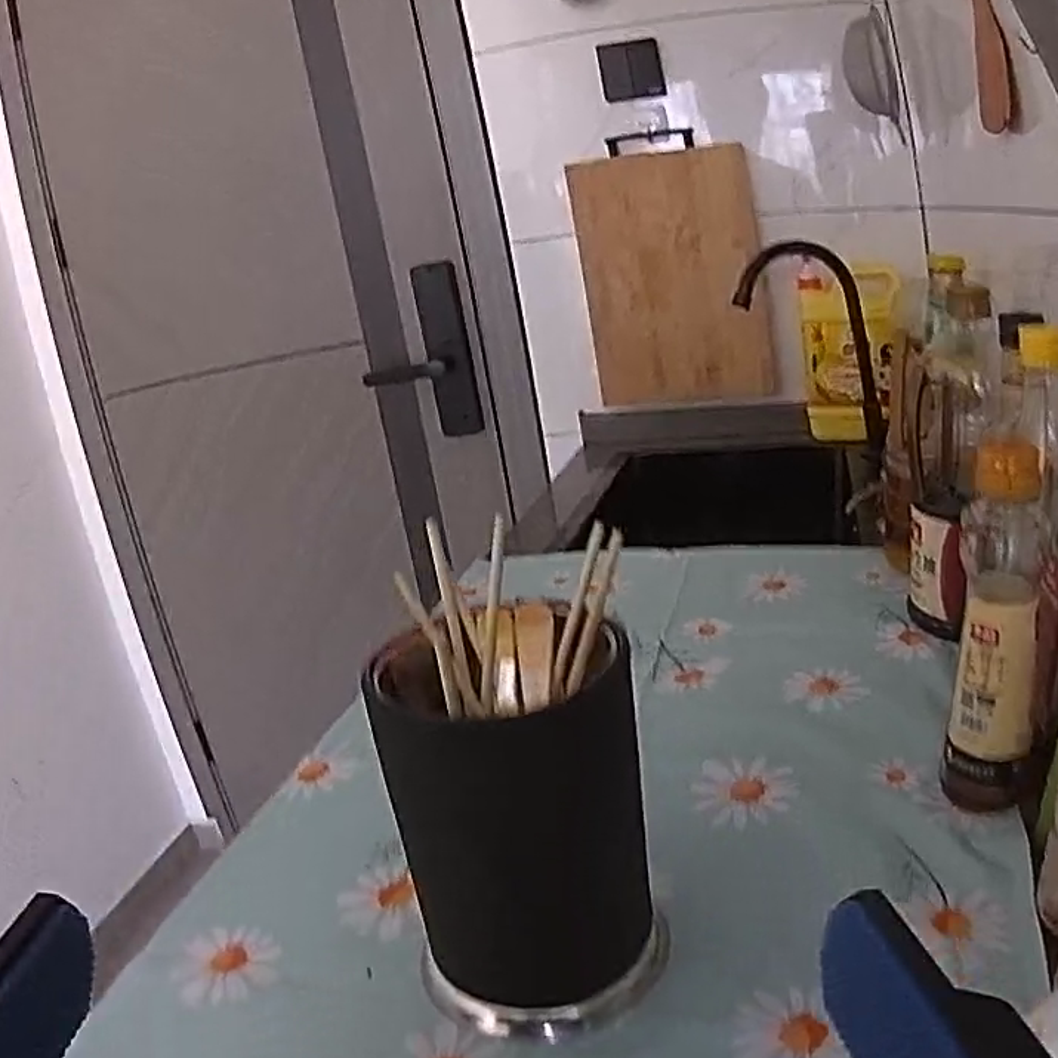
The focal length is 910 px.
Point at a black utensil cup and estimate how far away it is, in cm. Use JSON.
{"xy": [515, 817], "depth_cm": 33.4}
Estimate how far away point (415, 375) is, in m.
1.380
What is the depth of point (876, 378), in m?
1.061
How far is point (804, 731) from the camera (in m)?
0.552
